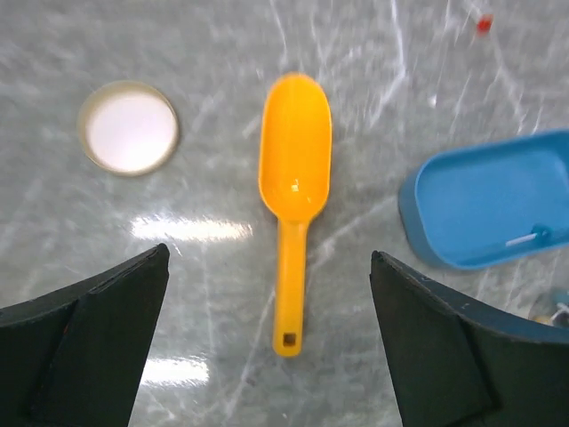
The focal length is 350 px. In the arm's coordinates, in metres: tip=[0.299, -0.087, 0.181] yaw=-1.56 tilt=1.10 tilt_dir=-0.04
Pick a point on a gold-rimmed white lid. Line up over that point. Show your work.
Gold-rimmed white lid: pixel (127, 122)
Going straight down, the gripper lands at: (255, 275)
Offset right in the image ~ -0.124 m
Offset up in the image ~ 0.136 m
Image right, in the arm's axes = (cos(yaw), sin(yaw)) = (cos(-1.56), sin(-1.56)) = (0.011, -1.000)
Image up, in the arm's axes = (-sin(yaw), cos(yaw)) = (1.000, 0.011)
Move = offset right * image right + offset up * image up = -0.124 * (0.011, -1.000) + 0.136 * (1.000, 0.011) = (0.135, 0.125) m
New position = tip + move = (0.299, -0.087) + (0.135, 0.125) = (0.434, 0.038) m
Length of the move = sqrt(0.135**2 + 0.125**2) = 0.184 m
Lined up already (within 0.02 m)? 0.184 >= 0.02, so no
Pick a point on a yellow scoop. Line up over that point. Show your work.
Yellow scoop: pixel (295, 157)
Going straight down, the gripper lands at: (255, 275)
Offset right in the image ~ 0.029 m
Offset up in the image ~ 0.099 m
Image right, in the arm's axes = (cos(yaw), sin(yaw)) = (cos(-1.56), sin(-1.56)) = (0.011, -1.000)
Image up, in the arm's axes = (-sin(yaw), cos(yaw)) = (1.000, 0.011)
Move = offset right * image right + offset up * image up = 0.029 * (0.011, -1.000) + 0.099 * (1.000, 0.011) = (0.099, -0.028) m
New position = tip + move = (0.299, -0.087) + (0.099, -0.028) = (0.398, -0.115) m
Length of the move = sqrt(0.099**2 + (-0.028)**2) = 0.103 m
Lined up already (within 0.02 m)? 0.103 >= 0.02, so no
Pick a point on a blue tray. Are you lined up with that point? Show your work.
Blue tray: pixel (481, 206)
Going straight down, the gripper lands at: (255, 275)
Offset right in the image ~ 0.215 m
Offset up in the image ~ 0.070 m
Image right, in the arm's axes = (cos(yaw), sin(yaw)) = (cos(-1.56), sin(-1.56)) = (0.011, -1.000)
Image up, in the arm's axes = (-sin(yaw), cos(yaw)) = (1.000, 0.011)
Move = offset right * image right + offset up * image up = 0.215 * (0.011, -1.000) + 0.070 * (1.000, 0.011) = (0.072, -0.214) m
New position = tip + move = (0.299, -0.087) + (0.072, -0.214) = (0.371, -0.301) m
Length of the move = sqrt(0.072**2 + (-0.214)**2) = 0.226 m
Lined up (within 0.02 m)? 0.226 >= 0.02, so no
